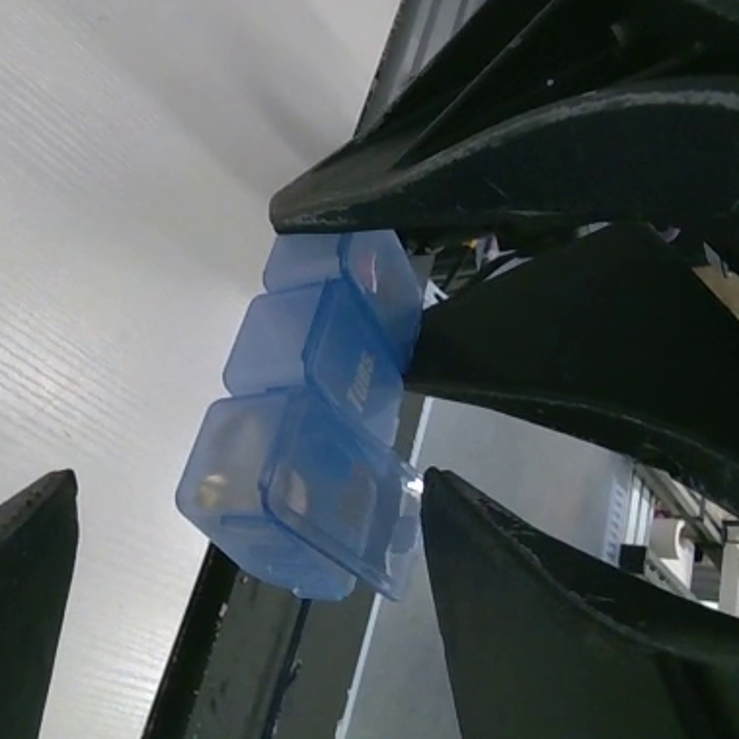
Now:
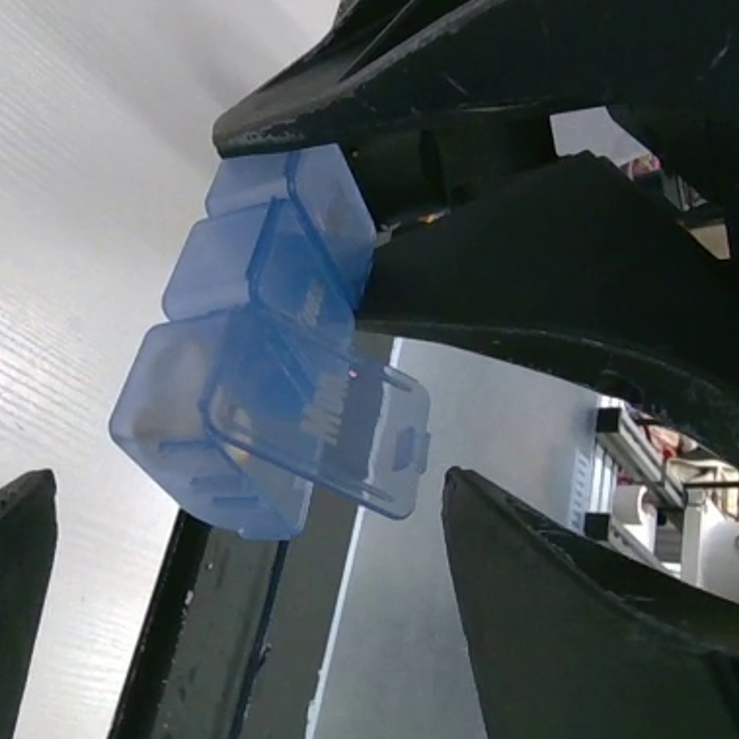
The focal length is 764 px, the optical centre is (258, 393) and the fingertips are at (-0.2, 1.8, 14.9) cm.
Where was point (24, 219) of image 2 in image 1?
[80, 232]
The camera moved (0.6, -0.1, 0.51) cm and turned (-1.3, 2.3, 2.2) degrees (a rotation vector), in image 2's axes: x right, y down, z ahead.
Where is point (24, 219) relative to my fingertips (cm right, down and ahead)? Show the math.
Same point in image 1: (80, 232)
Lens distortion: small, but the parallax is too slight for a reliable depth
Depth ≈ 34.2 cm
Right of the camera = (x - centre x) · depth / focal length = (24 - 258) · 34.2 / 764 = -10.5 cm
Down from the camera = (y - centre y) · depth / focal length = (219 - 393) · 34.2 / 764 = -7.8 cm
From the fingertips = (right, down, depth) - fingertips = (-10.5, -7.8, 34.2) - (-0.2, 1.8, 14.9) = (-10.3, -9.6, 19.3) cm
Would the fingertips close on that exact spot? no
